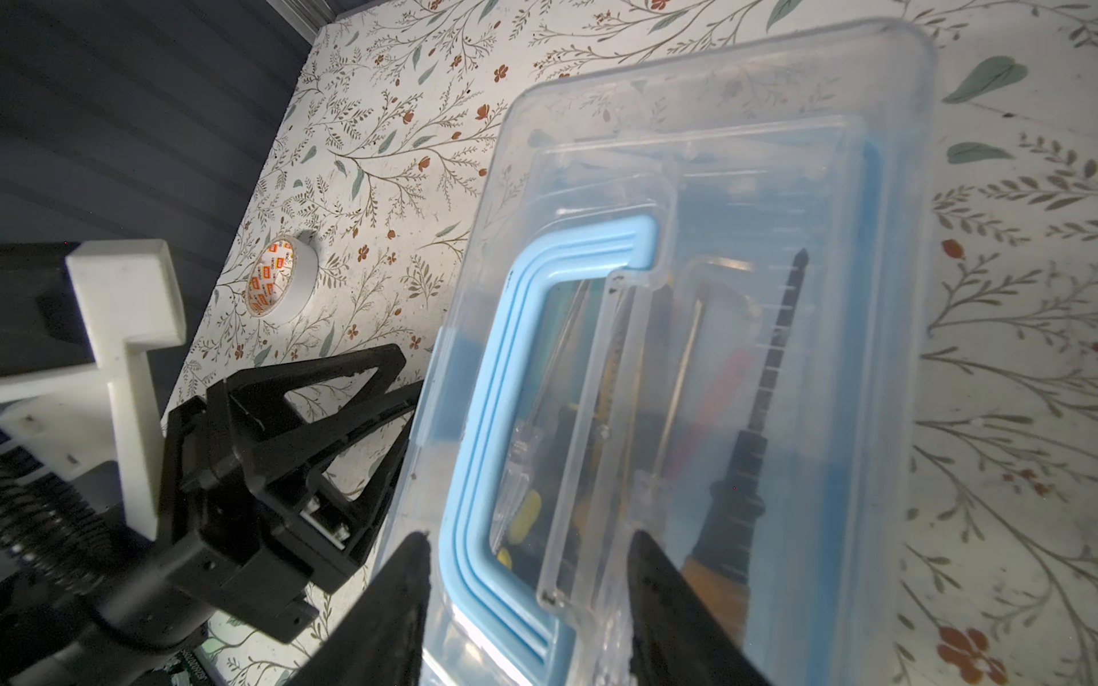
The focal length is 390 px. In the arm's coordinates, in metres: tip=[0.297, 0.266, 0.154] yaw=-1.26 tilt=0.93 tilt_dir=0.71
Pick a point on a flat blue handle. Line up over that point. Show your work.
Flat blue handle: pixel (505, 356)
Spot straight below the gripper: (644, 516)
Error right in the image ≈ -0.017 m
Error up in the image ≈ 0.055 m
Image right, in the arm's axes = (cos(yaw), sin(yaw)) = (cos(-1.26), sin(-1.26)) = (0.306, -0.952)
Image up, in the arm's axes = (-sin(yaw), cos(yaw)) = (0.952, 0.306)
Move = error right × image right + error up × image up = -0.017 × (0.306, -0.952) + 0.055 × (0.952, 0.306) = (0.047, 0.033) m
Target = tip + move = (0.297, 0.266) + (0.047, 0.033) = (0.344, 0.299) m
Distance to move = √(0.047² + 0.033²) = 0.057 m
Lined up to begin with (within 0.02 m)? 0.057 ≥ 0.02, so no
